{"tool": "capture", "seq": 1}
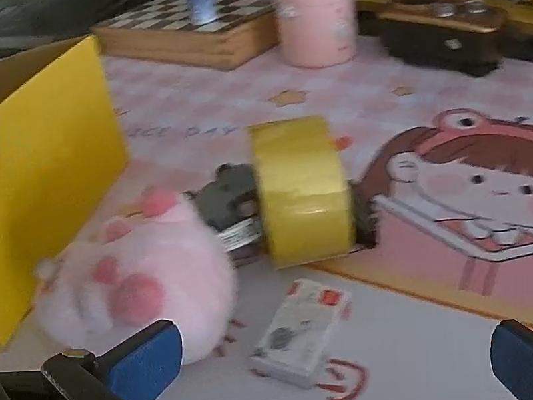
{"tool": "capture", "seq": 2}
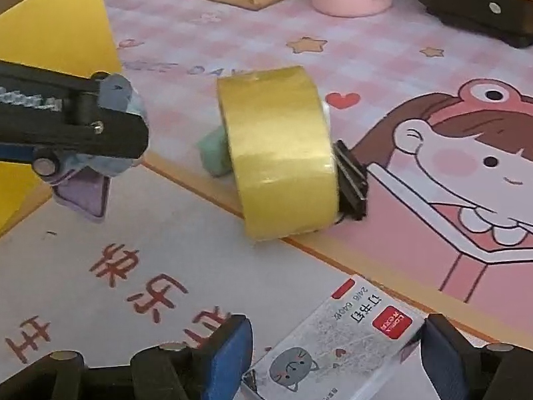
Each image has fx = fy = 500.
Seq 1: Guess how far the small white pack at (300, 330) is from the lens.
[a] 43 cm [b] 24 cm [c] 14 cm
[b]
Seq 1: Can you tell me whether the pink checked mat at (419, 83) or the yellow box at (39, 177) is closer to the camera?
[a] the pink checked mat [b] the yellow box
[b]
